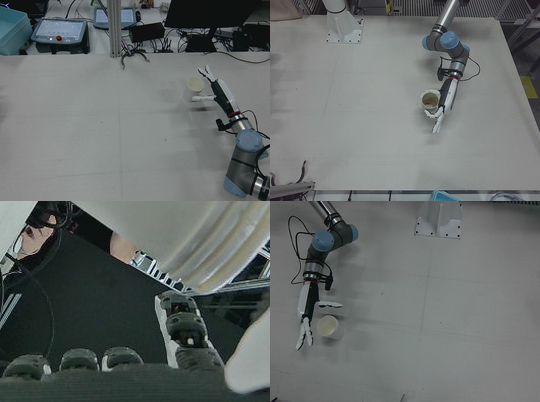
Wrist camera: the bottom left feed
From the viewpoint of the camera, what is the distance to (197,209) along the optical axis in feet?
0.498

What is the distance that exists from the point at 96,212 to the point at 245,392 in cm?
11.1

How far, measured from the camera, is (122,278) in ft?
2.203

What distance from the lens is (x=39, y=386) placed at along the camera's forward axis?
9.1 cm

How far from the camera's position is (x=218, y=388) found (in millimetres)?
91

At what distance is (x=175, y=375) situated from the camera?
0.096 meters

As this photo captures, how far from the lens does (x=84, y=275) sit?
0.670 m

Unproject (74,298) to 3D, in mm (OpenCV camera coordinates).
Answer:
(-85, -5, 666)

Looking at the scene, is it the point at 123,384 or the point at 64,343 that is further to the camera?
the point at 64,343

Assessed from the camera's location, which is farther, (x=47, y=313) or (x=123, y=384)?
(x=47, y=313)

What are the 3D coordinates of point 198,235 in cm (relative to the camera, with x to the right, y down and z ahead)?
(2.1, -2.2, 15.7)

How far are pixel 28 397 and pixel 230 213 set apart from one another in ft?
0.305

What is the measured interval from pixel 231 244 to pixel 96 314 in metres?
0.514

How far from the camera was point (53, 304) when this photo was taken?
0.664 metres

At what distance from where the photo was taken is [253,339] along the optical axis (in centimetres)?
8.5

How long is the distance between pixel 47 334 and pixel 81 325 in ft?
0.159

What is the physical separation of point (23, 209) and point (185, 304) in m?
0.287

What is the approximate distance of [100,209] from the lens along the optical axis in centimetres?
17.2

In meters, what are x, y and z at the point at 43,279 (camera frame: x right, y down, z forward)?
(-0.131, -0.031, 0.668)

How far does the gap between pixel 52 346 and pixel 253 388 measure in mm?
593
